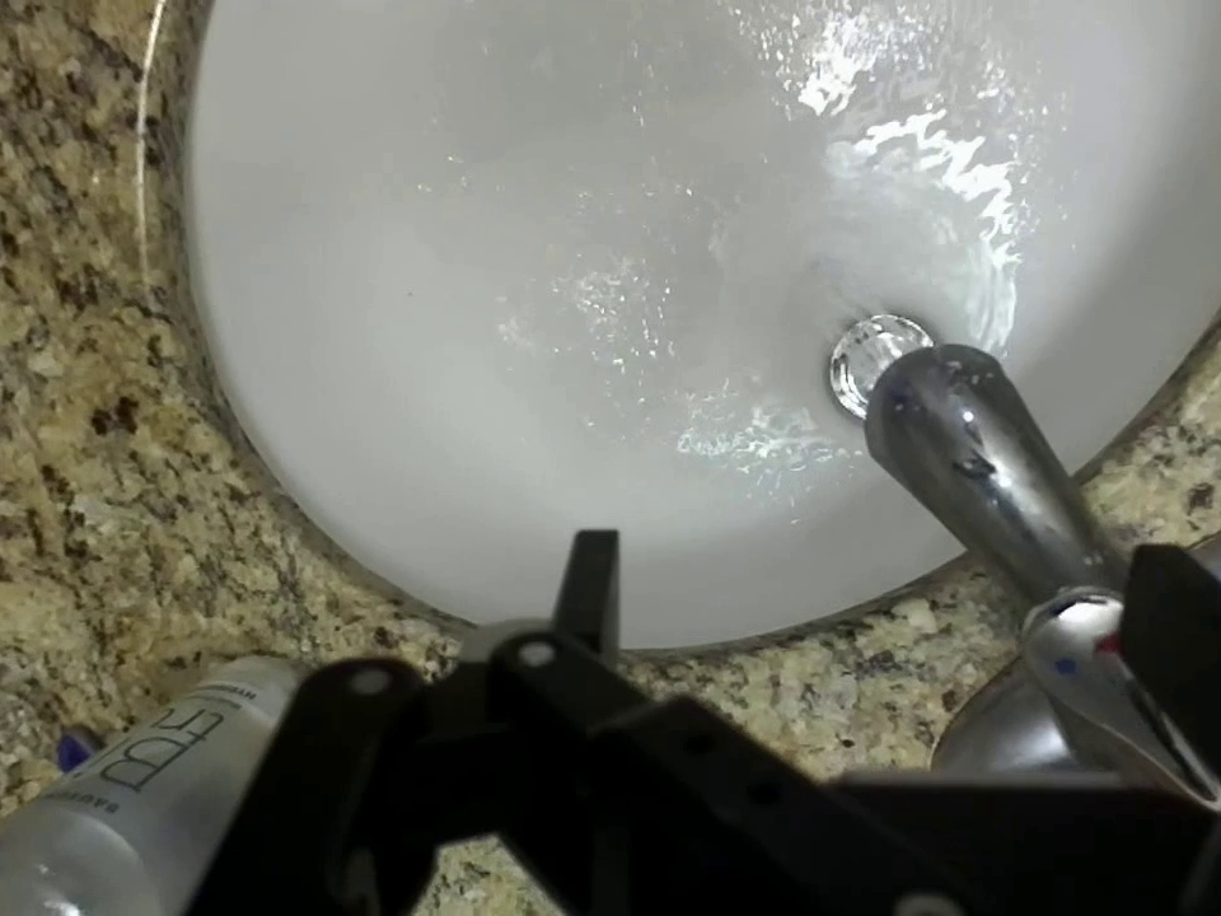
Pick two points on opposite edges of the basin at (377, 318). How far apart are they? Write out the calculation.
True span ≈ 36.0 cm
Opposite edges: (202, 325), (1208, 325)
Span in the image = 1208 - 202 = 1006 px
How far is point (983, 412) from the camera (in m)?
0.24
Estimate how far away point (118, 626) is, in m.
0.36
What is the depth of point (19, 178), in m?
0.33
